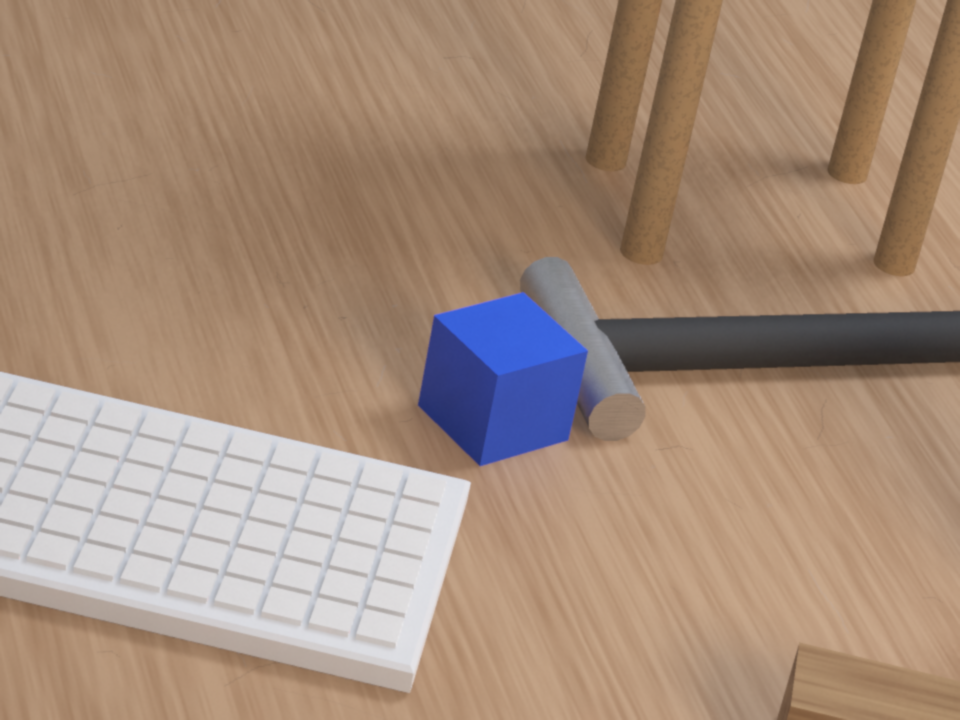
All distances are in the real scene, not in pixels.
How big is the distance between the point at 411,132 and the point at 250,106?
0.084 m

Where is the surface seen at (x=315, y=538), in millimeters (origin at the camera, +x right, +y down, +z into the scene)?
(-67, 72, 1132)

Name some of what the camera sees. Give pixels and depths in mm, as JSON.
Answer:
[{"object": "block", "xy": [501, 378], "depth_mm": 1195}]

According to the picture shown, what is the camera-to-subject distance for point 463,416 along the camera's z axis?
1221 mm

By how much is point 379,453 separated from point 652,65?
16.60 inches

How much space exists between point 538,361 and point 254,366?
13.6cm

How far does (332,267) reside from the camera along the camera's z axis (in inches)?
52.46

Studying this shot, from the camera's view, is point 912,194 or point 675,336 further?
point 912,194

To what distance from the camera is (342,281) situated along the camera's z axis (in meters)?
1.324

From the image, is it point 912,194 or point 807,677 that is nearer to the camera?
point 807,677

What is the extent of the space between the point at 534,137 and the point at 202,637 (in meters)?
0.462

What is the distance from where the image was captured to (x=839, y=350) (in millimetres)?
1315

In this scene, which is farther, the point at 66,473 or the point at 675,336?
the point at 675,336

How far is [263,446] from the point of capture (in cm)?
117.8

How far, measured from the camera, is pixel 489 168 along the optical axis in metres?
1.434

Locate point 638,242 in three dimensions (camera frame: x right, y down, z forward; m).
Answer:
(0.078, -0.058, 1.374)

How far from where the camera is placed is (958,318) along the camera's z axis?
1337 mm

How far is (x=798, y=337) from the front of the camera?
51.47 inches
